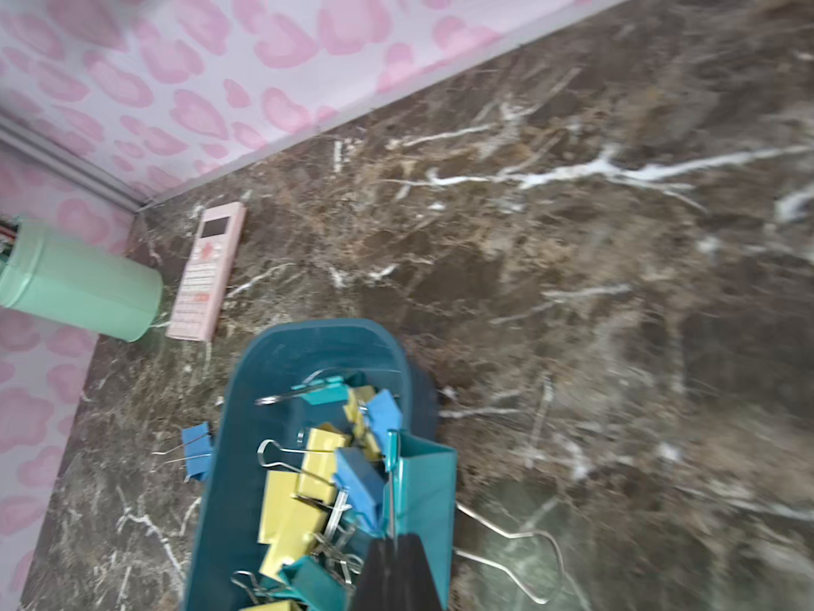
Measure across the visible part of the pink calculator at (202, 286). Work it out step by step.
True size ≈ 16.4 cm
Opposite edges: (187, 339), (226, 204)
Size in pixels = √((226 − 187)² + (339 − 204)²) = 141 px
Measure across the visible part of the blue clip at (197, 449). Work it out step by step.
True size ≈ 5.2 cm
Opposite edges: (194, 426), (202, 478)
Size in pixels = √((202 − 194)² + (478 − 426)²) = 53 px
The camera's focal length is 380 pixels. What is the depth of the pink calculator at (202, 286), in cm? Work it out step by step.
Depth = focal length × true size ÷ size in pixels = 380 × 16.4 ÷ 141 = 44.2 cm
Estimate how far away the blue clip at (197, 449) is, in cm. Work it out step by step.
Depth = focal length × true size ÷ size in pixels = 380 × 5.2 ÷ 53 = 37.3 cm
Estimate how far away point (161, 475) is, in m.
0.432
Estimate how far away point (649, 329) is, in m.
0.211
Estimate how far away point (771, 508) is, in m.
0.170
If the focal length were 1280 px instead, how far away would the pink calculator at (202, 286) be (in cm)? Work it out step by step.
Depth = focal length × true size ÷ size in pixels = 1280 × 16.4 ÷ 141 = 148.9 cm
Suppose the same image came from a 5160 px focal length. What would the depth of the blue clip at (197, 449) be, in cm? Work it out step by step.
Depth = focal length × true size ÷ size in pixels = 5160 × 5.2 ÷ 53 = 506.3 cm
